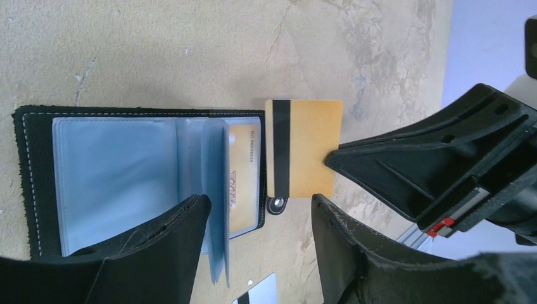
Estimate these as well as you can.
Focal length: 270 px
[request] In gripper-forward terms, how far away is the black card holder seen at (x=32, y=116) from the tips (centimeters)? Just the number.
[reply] 1.8
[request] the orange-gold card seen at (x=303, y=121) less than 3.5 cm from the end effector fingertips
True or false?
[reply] False.
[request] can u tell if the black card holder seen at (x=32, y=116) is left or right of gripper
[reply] left
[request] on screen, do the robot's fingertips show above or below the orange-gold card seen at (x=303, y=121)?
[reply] Below.
